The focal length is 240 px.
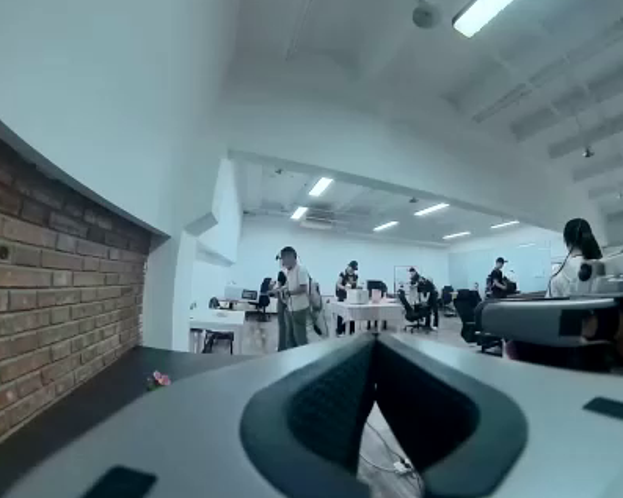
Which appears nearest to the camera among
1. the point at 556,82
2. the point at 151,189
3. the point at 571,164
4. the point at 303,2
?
the point at 151,189

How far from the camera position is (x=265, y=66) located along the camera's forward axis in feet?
5.850

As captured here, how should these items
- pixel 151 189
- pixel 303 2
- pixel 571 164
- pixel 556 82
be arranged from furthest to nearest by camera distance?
pixel 571 164, pixel 556 82, pixel 303 2, pixel 151 189

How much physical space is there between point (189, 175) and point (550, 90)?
3.830m

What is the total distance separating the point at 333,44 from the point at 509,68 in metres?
1.614

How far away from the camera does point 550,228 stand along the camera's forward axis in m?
2.852

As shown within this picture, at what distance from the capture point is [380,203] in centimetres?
469.2

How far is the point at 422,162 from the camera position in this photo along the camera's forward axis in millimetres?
2147

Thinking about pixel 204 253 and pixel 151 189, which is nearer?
pixel 151 189

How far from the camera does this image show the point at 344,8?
1.322 m

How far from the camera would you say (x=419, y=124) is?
2180mm

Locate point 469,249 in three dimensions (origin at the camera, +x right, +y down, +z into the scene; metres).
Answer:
(3.519, 0.077, 4.577)

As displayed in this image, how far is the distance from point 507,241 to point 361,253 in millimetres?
3321

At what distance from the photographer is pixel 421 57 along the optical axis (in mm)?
1699

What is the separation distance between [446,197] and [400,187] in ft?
1.965

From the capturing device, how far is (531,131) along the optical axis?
2309 millimetres

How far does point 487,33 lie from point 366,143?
1.526 m

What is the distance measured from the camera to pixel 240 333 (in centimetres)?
234.1

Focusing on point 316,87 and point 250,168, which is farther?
point 250,168

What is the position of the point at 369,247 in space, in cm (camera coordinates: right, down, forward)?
(132.4, -2.2, 537.3)

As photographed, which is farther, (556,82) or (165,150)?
(556,82)

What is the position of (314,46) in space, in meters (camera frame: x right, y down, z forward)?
(-0.065, -1.870, 1.781)

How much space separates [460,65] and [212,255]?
378.1 centimetres
